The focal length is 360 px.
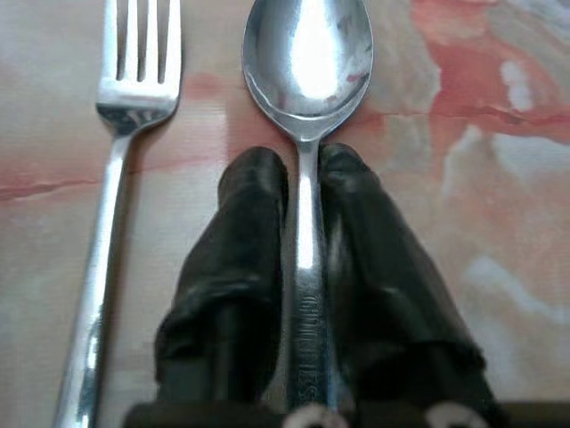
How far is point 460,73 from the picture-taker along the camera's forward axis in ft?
0.453

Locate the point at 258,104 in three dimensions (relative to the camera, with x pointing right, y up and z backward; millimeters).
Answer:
(-9, 35, -120)

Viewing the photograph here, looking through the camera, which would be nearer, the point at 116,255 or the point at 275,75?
the point at 116,255

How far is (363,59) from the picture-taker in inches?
5.16

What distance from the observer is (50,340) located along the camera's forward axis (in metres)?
0.080

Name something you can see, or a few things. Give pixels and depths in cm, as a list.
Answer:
- spoon (309,53): 12.3 cm
- fork (125,134): 10.2 cm

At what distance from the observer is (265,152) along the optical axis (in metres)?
0.103

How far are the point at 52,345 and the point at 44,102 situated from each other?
0.230 ft

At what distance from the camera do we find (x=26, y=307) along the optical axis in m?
0.082

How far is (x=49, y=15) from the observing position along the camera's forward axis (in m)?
0.120

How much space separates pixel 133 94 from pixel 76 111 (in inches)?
0.67

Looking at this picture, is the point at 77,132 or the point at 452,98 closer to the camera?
the point at 77,132

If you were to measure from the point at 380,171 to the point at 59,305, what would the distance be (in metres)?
0.092

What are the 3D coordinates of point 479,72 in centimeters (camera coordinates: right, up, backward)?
(7.6, 5.4, -14.0)

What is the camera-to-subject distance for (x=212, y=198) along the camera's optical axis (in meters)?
0.099

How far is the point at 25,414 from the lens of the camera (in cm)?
7.3

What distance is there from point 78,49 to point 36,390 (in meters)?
0.099

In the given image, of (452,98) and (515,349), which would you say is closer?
(515,349)
